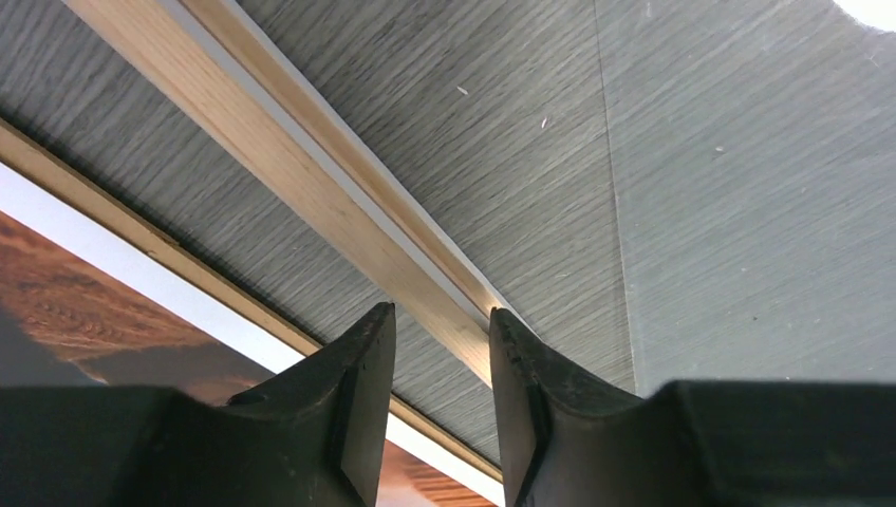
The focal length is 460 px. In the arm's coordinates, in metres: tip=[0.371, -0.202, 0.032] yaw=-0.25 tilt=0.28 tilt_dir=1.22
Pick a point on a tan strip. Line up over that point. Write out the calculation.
Tan strip: at (26, 157)
Where the gripper would land: (439, 311)
Gap right in the image ≈ -0.112 m
Gap up in the image ≈ 0.052 m
Image right, in the arm's axes = (cos(yaw), sin(yaw)) = (cos(-0.25), sin(-0.25)) = (0.969, -0.247)
Image up, in the arm's axes = (-sin(yaw), cos(yaw)) = (0.247, 0.969)
Move = gap right × image right + gap up × image up = -0.112 × (0.969, -0.247) + 0.052 × (0.247, 0.969) = (-0.096, 0.078) m
Goal = tip + move = (0.371, -0.202) + (-0.096, 0.078) = (0.275, -0.124) m
Length of the move = √((-0.096)² + 0.078²) = 0.124 m
Lined up already (within 0.02 m)? 0.124 ≥ 0.02, so no
